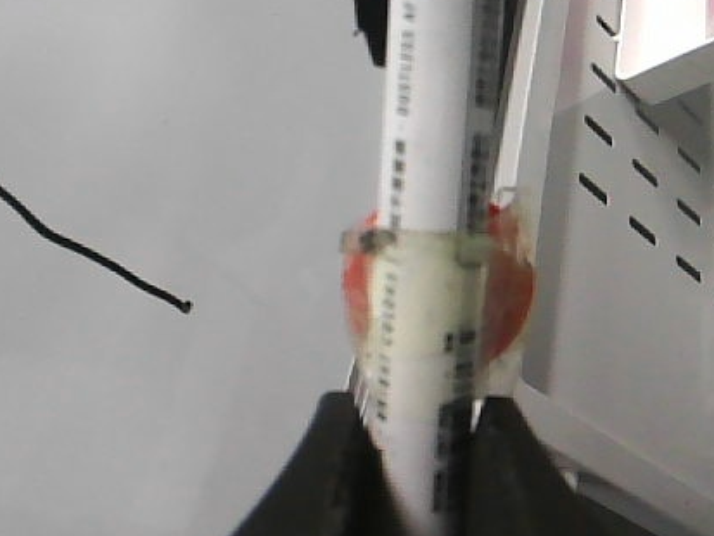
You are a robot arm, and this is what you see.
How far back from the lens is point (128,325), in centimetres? Depth: 26.2 centimetres.
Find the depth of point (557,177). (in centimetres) 40.7 centimetres.
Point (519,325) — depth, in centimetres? Maybe 12.7 centimetres.
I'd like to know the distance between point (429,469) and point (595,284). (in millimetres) About 311 millimetres.
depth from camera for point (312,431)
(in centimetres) 10.2 centimetres.
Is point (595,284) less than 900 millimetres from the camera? Yep.
